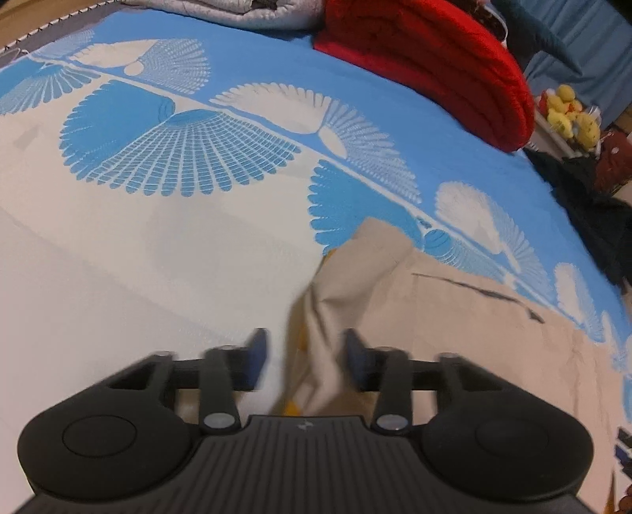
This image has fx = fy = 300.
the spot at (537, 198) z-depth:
21.8 in.
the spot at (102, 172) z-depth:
7.8 in.
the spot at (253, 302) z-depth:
7.6 in.
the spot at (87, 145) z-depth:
8.0 in.
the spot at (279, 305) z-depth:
7.8 in.
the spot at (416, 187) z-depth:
13.6 in.
